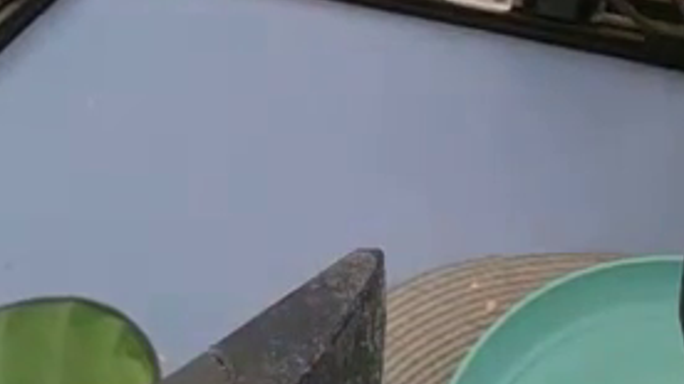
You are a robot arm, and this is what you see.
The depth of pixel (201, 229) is 47.3 cm.
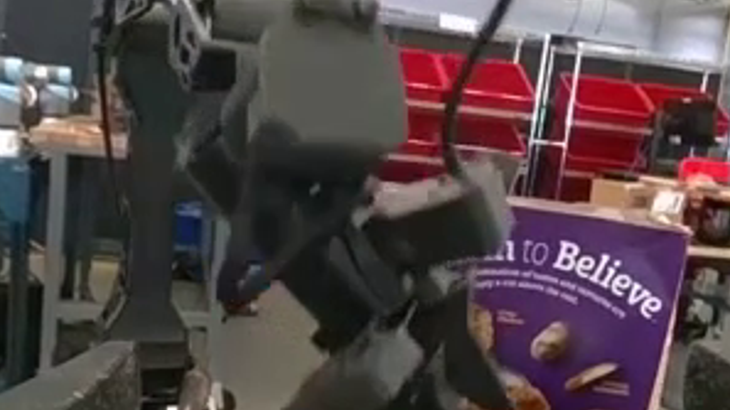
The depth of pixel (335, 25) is 32.9 cm.
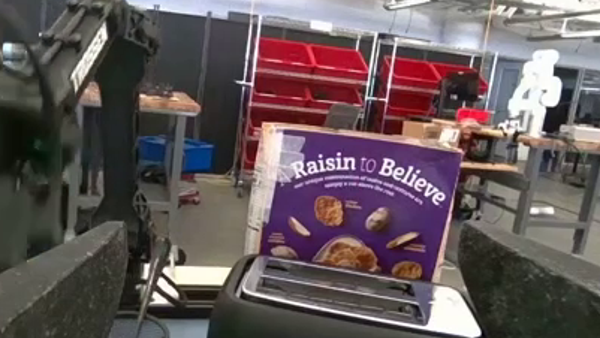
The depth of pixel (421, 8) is 534.4 cm.
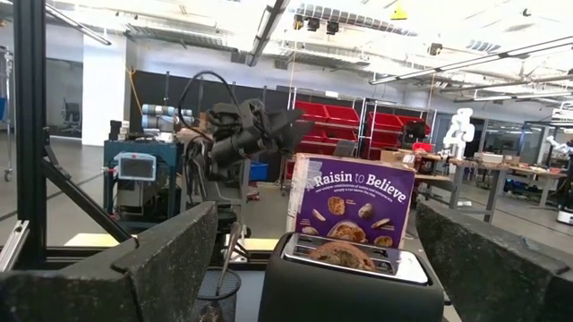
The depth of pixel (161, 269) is 6.9 cm.
